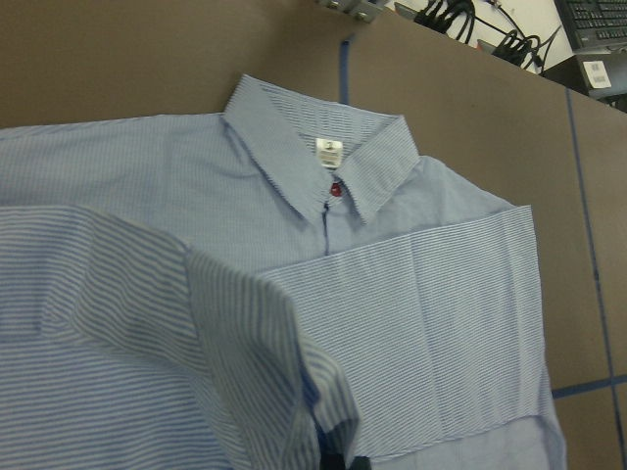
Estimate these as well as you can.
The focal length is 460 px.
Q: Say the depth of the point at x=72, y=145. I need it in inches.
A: 11.0 in
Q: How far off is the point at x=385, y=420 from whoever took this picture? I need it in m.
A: 0.362 m
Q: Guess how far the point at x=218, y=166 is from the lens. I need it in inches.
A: 12.9 in
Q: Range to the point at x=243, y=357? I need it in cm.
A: 19.4 cm
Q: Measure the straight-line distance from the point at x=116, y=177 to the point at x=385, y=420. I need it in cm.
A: 26.8 cm
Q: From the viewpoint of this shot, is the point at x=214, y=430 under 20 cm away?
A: no
